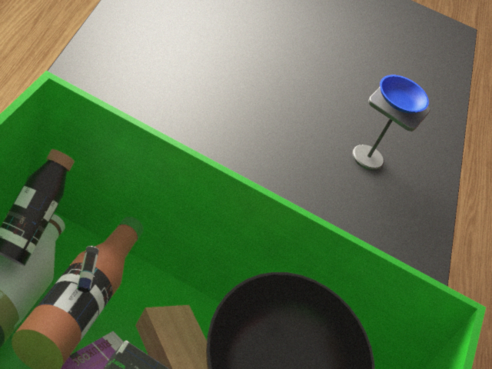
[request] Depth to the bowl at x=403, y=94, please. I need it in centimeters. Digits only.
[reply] 144.5
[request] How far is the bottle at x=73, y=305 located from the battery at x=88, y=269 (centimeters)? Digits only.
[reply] 4.2
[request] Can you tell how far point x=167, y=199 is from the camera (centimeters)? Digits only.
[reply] 112.5
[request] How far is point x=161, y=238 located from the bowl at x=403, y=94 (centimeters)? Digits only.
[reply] 50.7
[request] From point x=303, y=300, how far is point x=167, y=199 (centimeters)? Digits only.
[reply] 24.8
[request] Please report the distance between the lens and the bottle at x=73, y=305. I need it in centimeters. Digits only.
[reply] 94.6
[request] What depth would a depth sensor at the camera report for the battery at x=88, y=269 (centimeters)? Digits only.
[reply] 96.3
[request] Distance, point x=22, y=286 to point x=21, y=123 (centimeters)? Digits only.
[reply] 19.4
